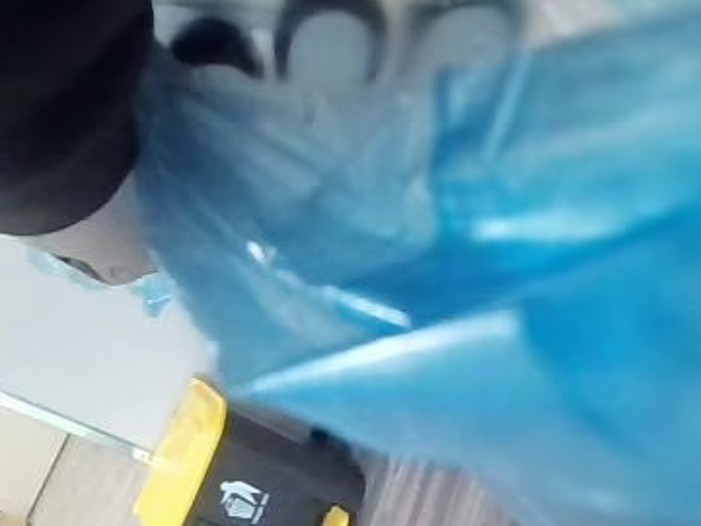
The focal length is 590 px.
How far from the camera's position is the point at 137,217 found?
0.174 m

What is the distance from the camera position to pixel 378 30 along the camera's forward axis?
18.4 cm

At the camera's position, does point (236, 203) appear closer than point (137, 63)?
No

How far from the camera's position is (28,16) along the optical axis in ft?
0.324

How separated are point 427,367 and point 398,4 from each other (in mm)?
126

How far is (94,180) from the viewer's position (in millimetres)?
144

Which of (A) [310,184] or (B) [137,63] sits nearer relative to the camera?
(B) [137,63]

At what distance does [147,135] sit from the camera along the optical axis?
0.163 m

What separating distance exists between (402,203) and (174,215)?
0.071 meters

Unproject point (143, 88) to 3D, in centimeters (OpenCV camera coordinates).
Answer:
(-5.8, -4.9, 15.6)

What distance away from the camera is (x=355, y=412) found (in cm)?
23.3

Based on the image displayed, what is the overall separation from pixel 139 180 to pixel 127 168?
0.013 metres

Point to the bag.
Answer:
[507, 238]

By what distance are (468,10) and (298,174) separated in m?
0.079

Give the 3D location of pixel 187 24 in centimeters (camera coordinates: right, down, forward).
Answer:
(-4.7, -6.9, 16.3)

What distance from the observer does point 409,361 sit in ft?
0.738

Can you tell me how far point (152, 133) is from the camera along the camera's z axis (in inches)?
6.43
